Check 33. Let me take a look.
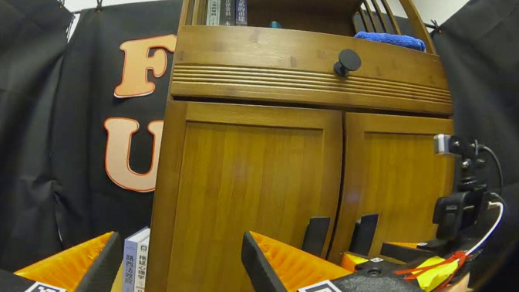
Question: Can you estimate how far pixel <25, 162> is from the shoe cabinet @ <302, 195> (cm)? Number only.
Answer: 92.4

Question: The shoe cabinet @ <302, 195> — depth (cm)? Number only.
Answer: 36.1

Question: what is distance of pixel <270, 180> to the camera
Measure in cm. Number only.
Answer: 35.6

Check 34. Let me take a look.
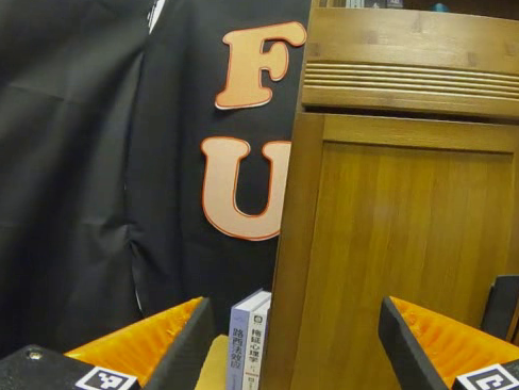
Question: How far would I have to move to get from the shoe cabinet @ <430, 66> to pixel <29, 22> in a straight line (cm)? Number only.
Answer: 90.2

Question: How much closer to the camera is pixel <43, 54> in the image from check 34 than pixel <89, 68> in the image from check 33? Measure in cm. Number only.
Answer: 12.9

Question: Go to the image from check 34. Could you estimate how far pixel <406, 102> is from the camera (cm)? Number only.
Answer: 31.6

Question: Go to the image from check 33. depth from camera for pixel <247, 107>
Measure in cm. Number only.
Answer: 35.7

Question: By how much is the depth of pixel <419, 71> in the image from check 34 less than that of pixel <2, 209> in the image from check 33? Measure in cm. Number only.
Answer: 15.9

